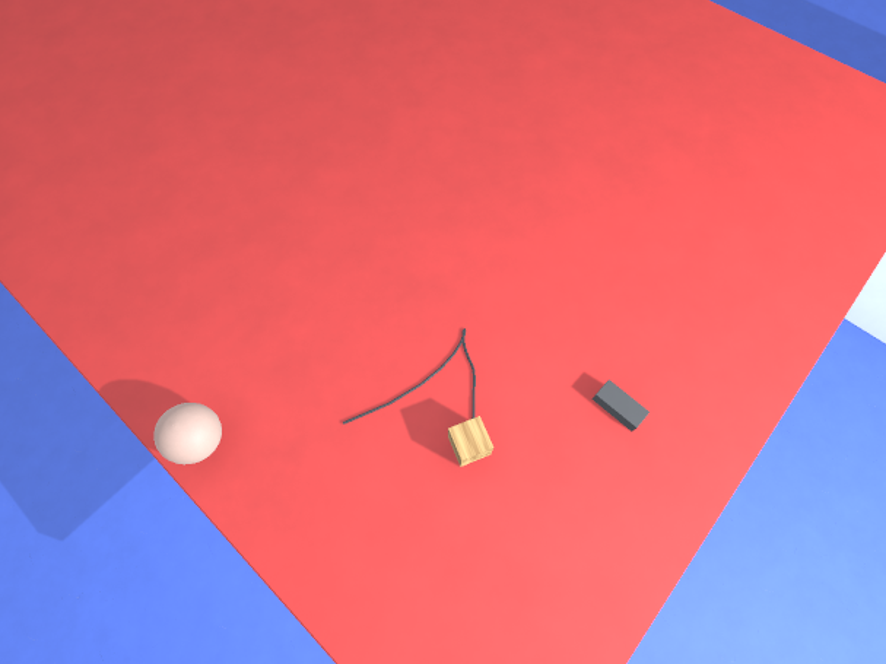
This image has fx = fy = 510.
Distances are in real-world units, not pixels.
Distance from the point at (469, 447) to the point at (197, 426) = 0.288 metres
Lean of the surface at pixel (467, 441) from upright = 90°
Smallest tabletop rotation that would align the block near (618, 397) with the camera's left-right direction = 44°
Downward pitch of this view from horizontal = 65°
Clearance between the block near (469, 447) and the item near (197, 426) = 0.252 metres
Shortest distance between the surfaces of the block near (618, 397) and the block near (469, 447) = 0.139 metres
